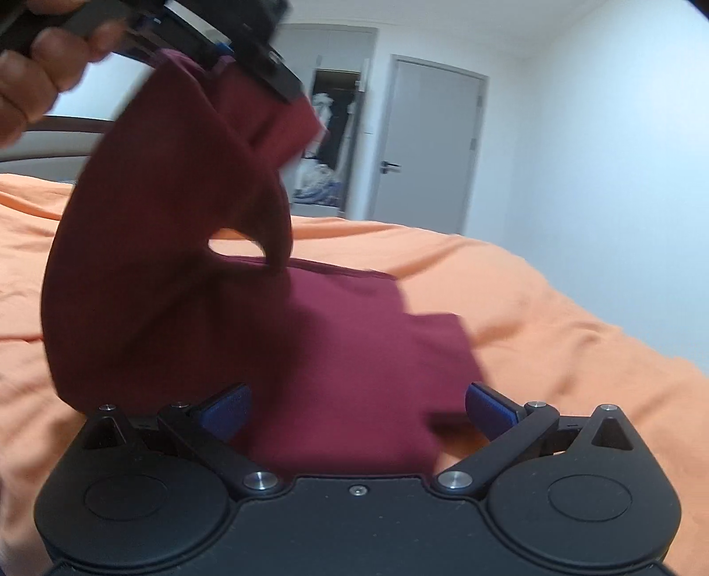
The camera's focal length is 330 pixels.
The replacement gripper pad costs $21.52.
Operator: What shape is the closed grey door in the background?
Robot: The closed grey door is a tall rectangle.
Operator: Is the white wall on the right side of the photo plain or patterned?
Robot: The wall is plain, with no visible pattern.
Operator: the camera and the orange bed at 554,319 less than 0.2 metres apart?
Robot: Nope.
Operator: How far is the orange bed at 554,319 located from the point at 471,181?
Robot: Roughly 2.74 metres.
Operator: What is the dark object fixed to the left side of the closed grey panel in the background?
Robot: It is a door handle.
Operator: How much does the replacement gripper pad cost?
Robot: $21.52
